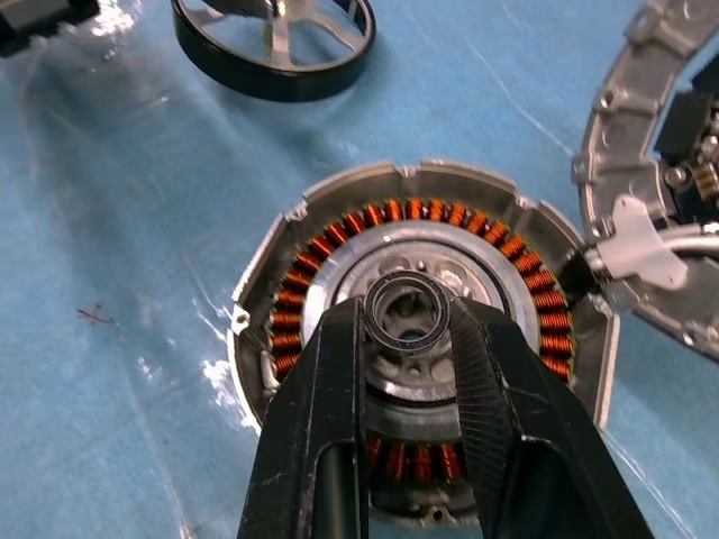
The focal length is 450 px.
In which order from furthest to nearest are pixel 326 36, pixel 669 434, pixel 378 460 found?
pixel 326 36, pixel 669 434, pixel 378 460

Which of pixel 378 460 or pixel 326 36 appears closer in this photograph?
pixel 378 460

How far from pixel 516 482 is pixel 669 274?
6.8cm

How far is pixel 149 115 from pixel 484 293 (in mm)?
169

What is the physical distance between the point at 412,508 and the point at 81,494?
0.102 meters

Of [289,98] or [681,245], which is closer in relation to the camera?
[681,245]

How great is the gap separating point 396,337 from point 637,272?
60mm

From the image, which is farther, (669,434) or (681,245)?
(669,434)

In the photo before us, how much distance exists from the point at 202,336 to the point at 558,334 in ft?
0.366

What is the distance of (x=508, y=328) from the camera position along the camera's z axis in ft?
0.263

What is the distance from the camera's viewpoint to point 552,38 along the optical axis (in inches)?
8.33

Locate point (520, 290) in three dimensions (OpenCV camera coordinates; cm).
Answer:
(4.4, 0.5, 11.7)

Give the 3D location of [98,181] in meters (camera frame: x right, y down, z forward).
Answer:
(-0.107, -0.038, 0.183)

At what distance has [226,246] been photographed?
16.7cm

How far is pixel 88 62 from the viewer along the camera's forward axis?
211 millimetres

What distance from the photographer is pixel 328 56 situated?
0.202 metres

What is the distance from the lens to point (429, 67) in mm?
202

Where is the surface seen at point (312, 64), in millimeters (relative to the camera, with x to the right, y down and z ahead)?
(-19, -95, 199)

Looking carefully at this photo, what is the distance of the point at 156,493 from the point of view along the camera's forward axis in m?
0.131

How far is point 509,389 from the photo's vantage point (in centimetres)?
6.6

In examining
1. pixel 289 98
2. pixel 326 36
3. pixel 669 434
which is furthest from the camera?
pixel 326 36

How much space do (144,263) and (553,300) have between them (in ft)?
0.461

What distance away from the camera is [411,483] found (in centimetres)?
9.7
